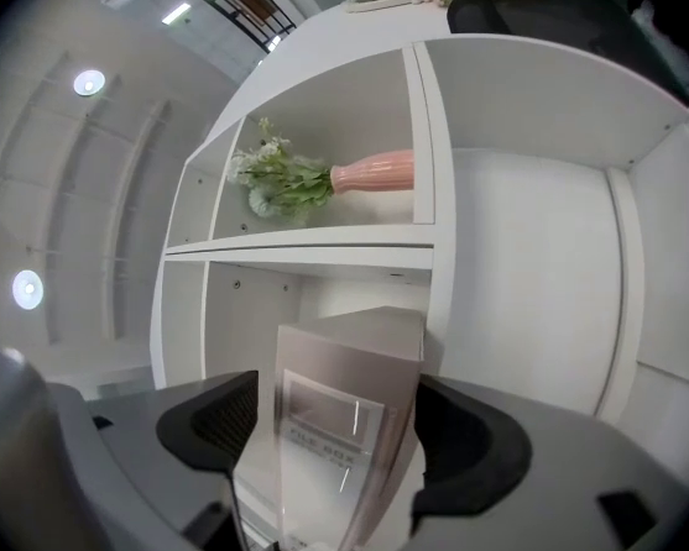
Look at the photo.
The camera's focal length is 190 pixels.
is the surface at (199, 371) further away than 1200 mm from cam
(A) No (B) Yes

A

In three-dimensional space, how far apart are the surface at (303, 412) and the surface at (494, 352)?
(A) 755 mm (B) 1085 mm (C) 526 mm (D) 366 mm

D

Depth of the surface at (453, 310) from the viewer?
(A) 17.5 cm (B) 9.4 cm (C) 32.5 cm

C

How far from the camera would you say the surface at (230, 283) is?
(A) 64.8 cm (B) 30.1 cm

B

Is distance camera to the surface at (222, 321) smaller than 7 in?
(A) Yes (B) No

B

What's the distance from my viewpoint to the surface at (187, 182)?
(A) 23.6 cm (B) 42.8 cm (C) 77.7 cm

B

